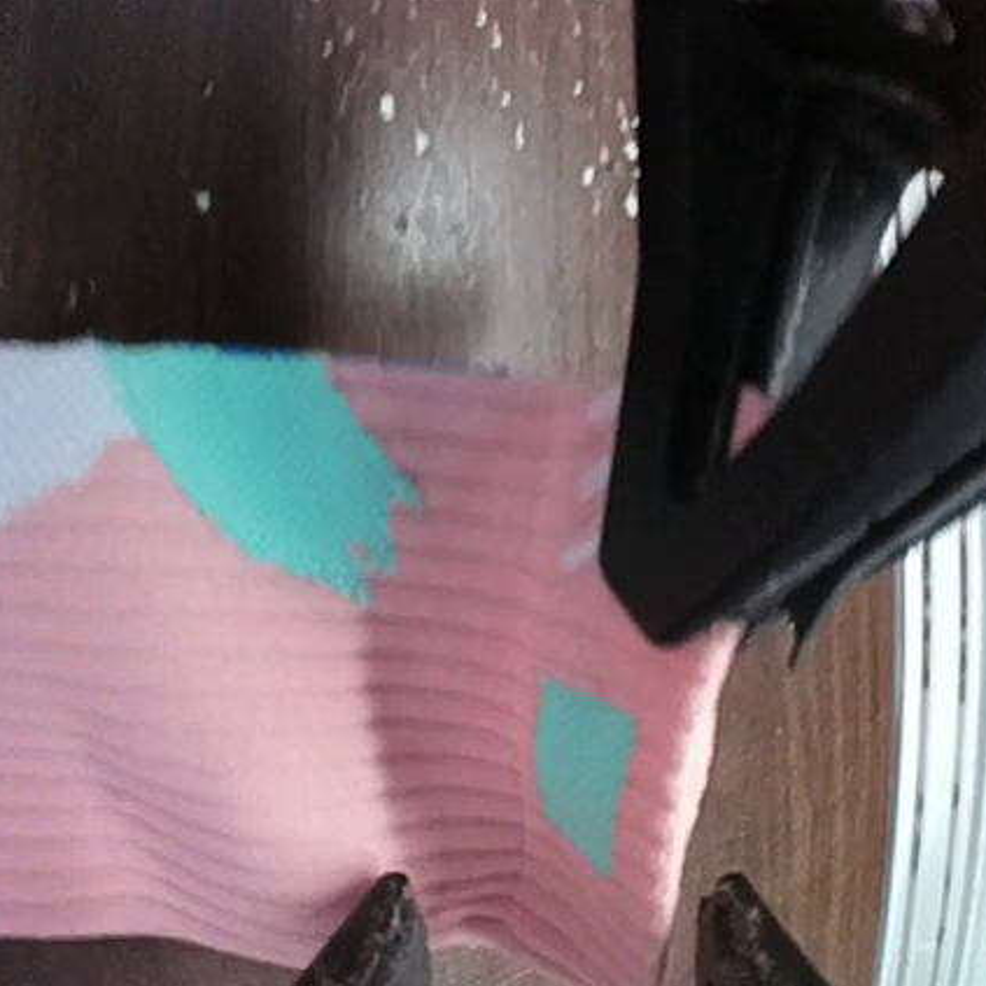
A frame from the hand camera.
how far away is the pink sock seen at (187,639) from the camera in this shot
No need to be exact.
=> 94 mm
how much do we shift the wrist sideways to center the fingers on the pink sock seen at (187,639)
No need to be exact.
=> left 49 mm
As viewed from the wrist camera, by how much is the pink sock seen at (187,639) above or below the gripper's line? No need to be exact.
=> up 32 mm
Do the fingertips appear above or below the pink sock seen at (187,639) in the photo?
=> below
